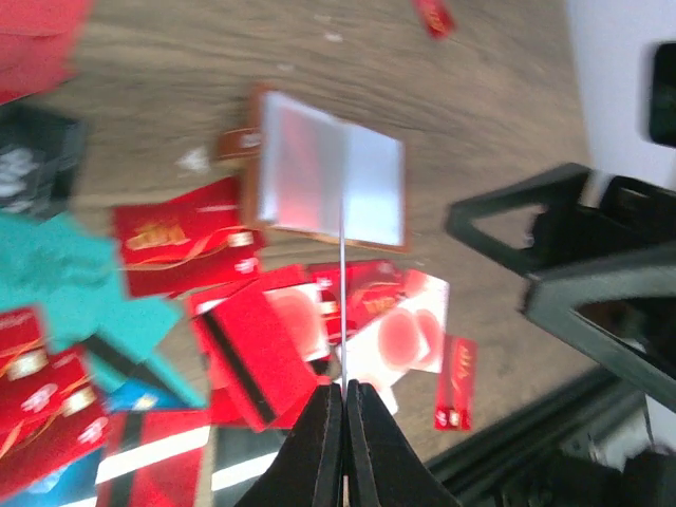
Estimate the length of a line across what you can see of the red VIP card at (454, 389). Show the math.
Actual span ≈ 8.4 cm
Opposite edges: (452, 429), (459, 337)
Apparent span = √((459 − 452)² + (429 − 337)²) = 92 px
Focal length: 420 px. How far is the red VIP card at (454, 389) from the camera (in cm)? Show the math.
Depth = focal length × actual span ÷ apparent span = 420 × 8.4 ÷ 92 = 38.3 cm
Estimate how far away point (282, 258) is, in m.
0.296
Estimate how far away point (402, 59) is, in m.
0.399
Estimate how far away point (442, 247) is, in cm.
40.1
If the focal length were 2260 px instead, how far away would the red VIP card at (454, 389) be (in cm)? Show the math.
Depth = focal length × actual span ÷ apparent span = 2260 × 8.4 ÷ 92 = 206.3 cm
